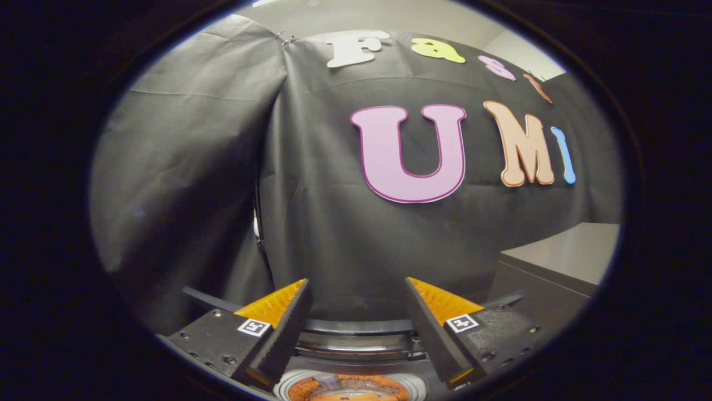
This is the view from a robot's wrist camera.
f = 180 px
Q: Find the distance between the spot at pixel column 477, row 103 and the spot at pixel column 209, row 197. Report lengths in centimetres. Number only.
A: 70.1
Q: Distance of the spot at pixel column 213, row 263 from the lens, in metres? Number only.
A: 0.256
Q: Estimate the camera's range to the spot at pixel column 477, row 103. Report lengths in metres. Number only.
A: 0.357
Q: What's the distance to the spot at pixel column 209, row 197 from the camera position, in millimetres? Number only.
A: 251
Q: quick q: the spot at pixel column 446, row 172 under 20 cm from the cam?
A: no
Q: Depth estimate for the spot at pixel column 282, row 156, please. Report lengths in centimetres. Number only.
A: 39.0
